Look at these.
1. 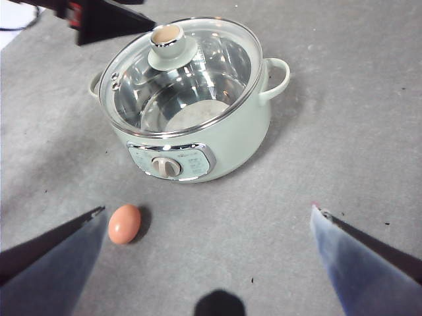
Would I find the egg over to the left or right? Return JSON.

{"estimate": "left"}

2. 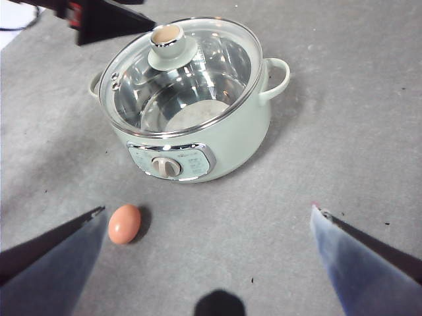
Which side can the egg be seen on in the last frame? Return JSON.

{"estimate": "left"}

